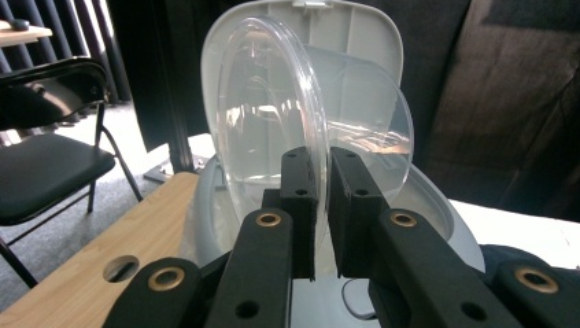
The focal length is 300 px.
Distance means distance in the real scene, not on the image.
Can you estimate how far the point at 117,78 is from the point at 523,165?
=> Around 251.2 centimeters
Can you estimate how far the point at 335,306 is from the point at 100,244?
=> Around 47.3 centimeters
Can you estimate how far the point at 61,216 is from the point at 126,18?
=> Around 90.8 centimeters
